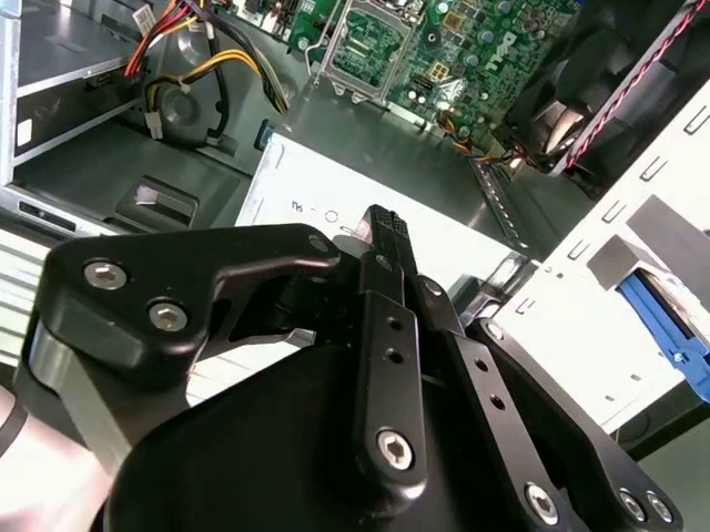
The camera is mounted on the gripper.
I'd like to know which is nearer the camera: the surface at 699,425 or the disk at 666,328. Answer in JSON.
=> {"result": "disk at 666,328"}
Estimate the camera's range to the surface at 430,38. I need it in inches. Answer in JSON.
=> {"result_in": 11.4}
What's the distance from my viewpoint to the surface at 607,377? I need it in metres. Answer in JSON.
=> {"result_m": 0.485}
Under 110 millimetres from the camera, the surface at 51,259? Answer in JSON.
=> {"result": true}
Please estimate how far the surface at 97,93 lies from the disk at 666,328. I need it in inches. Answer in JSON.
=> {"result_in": 16.2}
